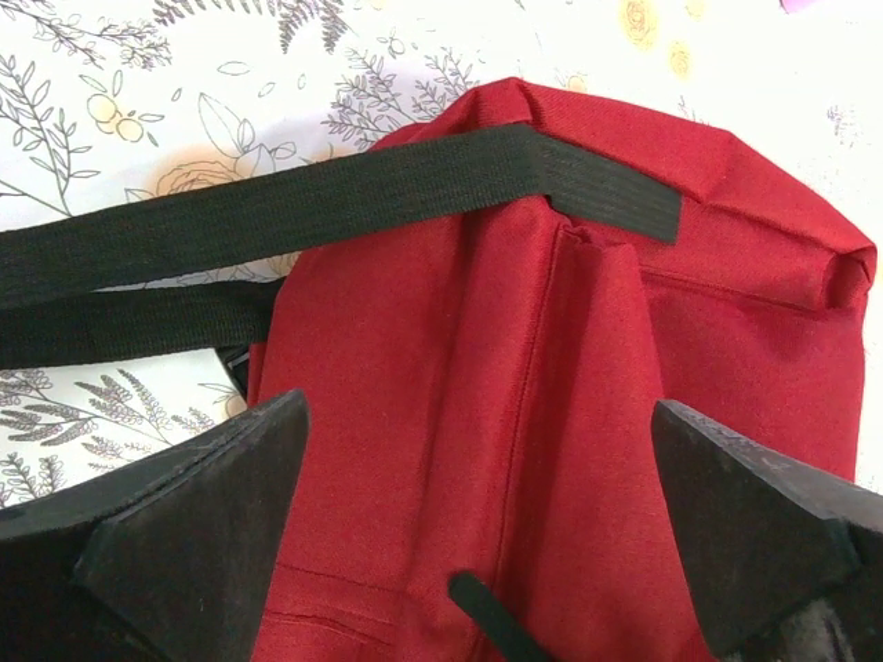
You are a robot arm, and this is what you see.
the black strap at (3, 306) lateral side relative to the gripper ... Left.
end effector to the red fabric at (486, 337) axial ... 4.7 cm.
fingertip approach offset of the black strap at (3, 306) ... 3.5 cm.
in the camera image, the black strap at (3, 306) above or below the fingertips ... Above.
